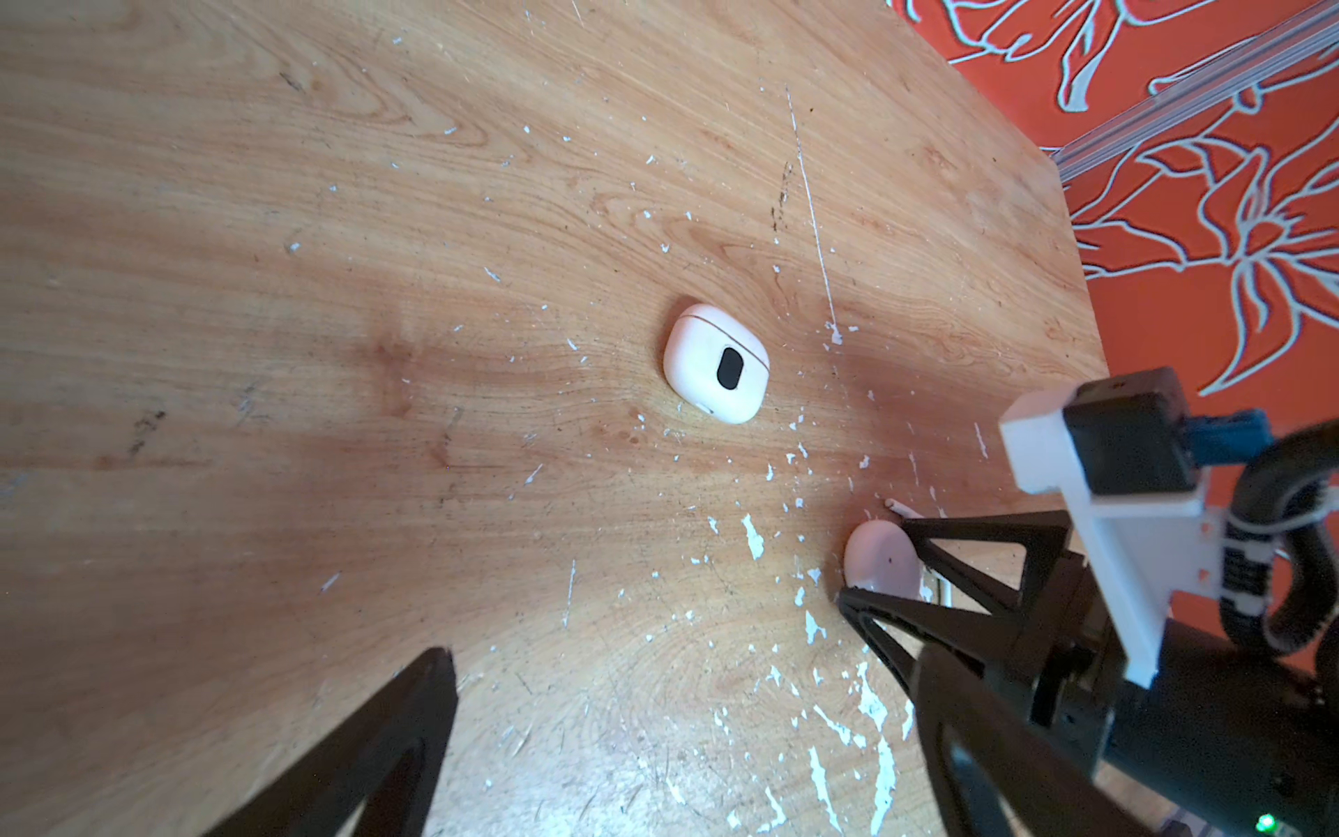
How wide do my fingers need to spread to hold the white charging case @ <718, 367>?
about 0.05 m

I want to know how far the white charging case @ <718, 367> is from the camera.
about 0.21 m

